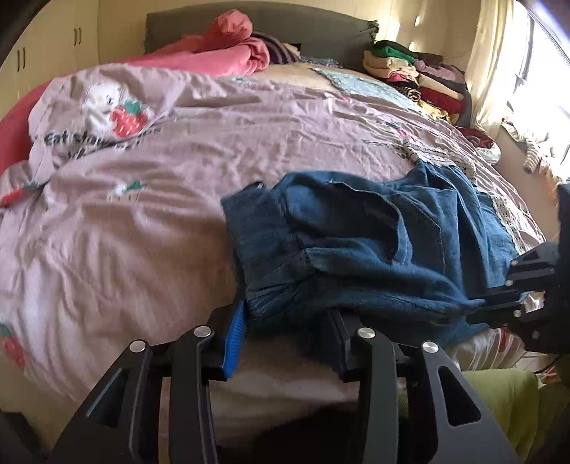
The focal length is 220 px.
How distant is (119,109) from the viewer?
10.27 inches

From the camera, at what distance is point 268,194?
0.13 m

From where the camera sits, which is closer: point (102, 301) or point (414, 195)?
point (102, 301)

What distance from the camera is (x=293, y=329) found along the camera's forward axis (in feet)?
0.35

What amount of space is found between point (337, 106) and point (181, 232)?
44.5cm

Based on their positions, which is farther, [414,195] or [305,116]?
[305,116]

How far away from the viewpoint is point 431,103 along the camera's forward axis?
132.7 centimetres

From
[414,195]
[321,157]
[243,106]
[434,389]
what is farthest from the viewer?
[243,106]

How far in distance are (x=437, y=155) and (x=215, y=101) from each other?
19.14 inches

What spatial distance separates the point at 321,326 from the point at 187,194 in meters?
0.18

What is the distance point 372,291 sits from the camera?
0.10 metres

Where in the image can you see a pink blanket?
[231,45]

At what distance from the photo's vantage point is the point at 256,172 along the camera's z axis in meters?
0.24

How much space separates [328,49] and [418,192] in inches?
79.91

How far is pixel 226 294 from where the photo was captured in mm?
142

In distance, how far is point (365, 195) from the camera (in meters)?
0.13

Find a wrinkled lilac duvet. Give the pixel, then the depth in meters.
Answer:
(177, 160), 0.244 meters

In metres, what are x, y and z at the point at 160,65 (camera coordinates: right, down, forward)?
(-0.330, -0.445, 0.391)

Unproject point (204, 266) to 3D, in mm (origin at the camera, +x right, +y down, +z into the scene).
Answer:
(-58, 25, 151)
